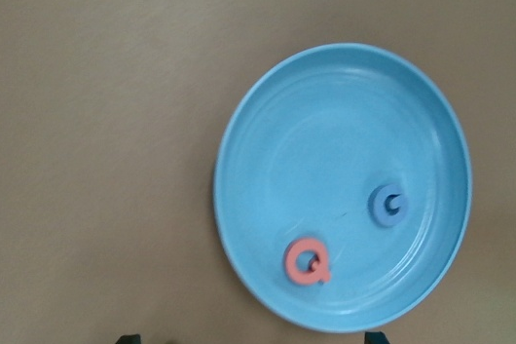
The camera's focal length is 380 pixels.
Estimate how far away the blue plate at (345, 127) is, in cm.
25.8
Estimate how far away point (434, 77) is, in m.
0.31
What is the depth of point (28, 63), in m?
0.22
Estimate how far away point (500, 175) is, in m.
0.33
